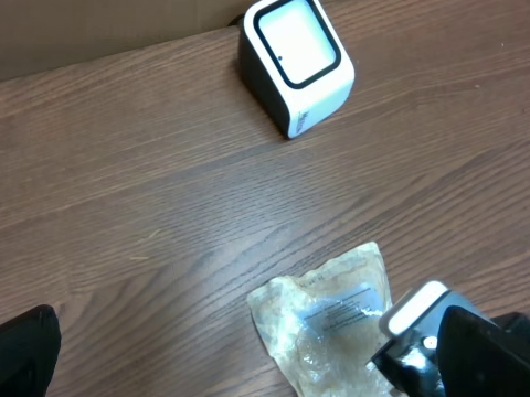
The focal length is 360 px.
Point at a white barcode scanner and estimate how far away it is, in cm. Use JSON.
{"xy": [297, 67], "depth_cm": 35.2}
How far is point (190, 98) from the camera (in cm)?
41.2
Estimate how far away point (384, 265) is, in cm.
37.9
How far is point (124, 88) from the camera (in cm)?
40.7
